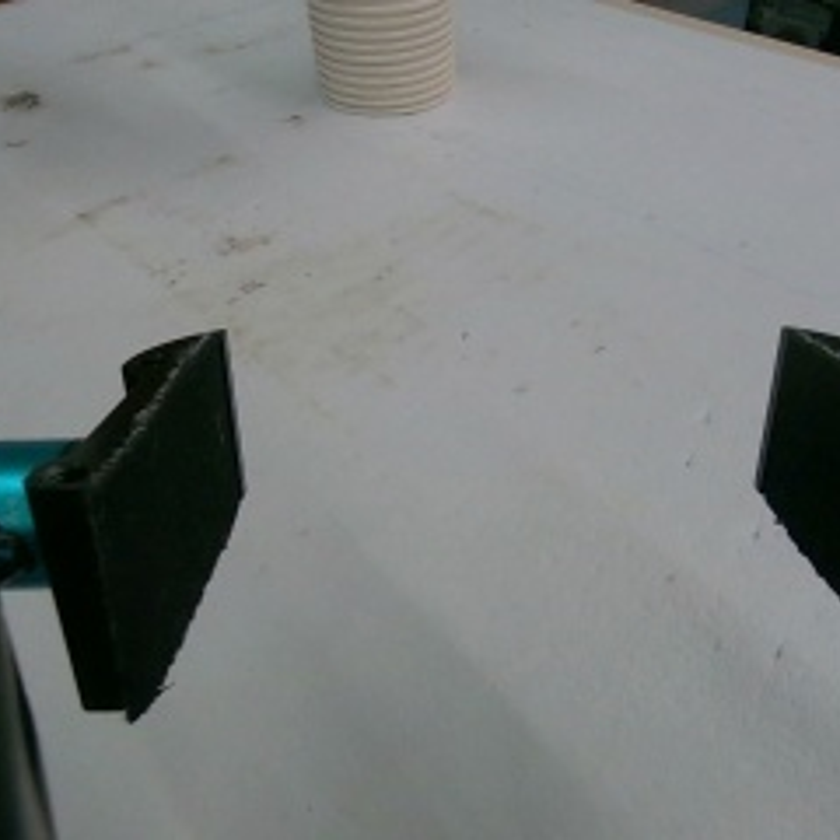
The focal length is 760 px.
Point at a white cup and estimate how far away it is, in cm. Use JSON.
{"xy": [383, 40], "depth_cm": 35.9}
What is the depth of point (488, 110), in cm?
38.3
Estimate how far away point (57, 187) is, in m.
0.339
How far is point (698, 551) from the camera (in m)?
0.192
